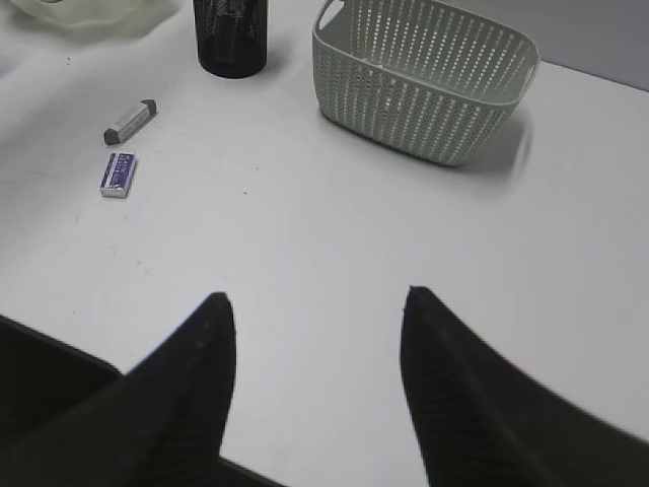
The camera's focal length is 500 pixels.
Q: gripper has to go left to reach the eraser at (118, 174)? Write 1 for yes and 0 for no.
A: 1
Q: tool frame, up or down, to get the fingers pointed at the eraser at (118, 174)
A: down
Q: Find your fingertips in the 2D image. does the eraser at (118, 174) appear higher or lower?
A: higher
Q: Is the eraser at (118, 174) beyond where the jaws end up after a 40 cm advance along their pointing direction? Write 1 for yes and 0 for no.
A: 0
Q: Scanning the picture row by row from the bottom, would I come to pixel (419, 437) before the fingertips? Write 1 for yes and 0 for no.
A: 1
